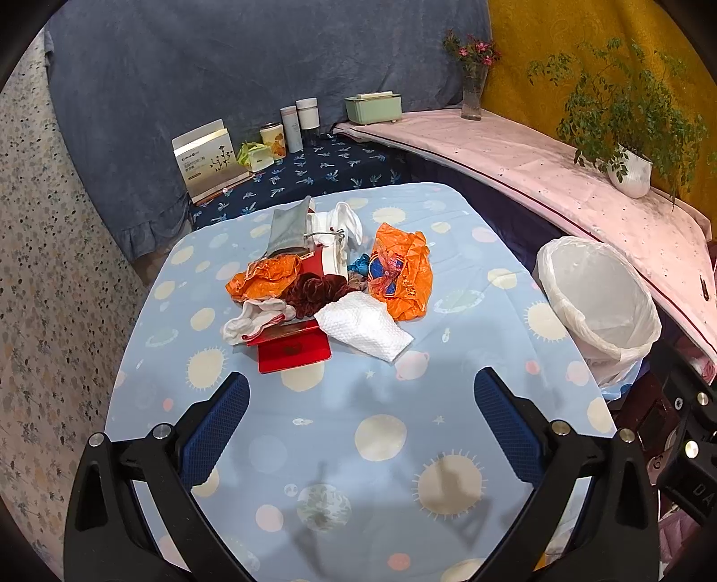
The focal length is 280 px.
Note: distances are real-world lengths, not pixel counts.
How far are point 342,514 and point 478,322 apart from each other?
0.864ft

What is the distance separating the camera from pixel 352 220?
40.1cm

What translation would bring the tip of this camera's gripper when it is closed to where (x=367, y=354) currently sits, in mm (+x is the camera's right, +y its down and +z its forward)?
(10, 38, 176)

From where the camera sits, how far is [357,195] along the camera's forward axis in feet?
1.878

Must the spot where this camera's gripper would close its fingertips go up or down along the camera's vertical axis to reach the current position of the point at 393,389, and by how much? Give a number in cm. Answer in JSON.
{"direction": "down", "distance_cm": 6.8}

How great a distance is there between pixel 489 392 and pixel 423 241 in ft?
0.989

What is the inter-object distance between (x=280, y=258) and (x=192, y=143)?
2.535 feet

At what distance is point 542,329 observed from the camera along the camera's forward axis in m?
0.292

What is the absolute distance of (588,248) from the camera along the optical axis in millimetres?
378

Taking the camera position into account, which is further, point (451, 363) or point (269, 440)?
point (451, 363)

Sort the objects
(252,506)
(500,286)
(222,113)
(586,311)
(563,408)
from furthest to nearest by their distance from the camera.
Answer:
(222,113), (586,311), (500,286), (563,408), (252,506)

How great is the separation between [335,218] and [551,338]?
1.124 feet

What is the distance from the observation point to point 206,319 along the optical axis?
1.217 ft

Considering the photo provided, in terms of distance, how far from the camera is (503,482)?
0.606 ft

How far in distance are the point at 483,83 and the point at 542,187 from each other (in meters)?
0.880

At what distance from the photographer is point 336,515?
0.610 feet

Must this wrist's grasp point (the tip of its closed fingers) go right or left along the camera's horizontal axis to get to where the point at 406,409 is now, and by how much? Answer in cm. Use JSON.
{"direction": "right", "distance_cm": 4.7}

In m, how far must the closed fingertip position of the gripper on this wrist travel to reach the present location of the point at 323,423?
0.162

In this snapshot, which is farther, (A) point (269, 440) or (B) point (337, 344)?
(B) point (337, 344)

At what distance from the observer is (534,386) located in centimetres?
24.7

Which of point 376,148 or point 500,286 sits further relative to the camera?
point 376,148

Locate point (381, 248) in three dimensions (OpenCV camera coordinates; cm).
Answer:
(3.0, -5.8, 38.3)

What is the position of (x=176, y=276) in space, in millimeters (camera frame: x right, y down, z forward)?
(-367, -28, 467)

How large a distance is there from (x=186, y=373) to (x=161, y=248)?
80.2 cm

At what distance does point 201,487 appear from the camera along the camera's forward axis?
0.662 feet

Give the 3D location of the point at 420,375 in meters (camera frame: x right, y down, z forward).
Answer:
(0.065, 0.091, 0.280)

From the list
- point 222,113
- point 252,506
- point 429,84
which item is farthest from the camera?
point 429,84
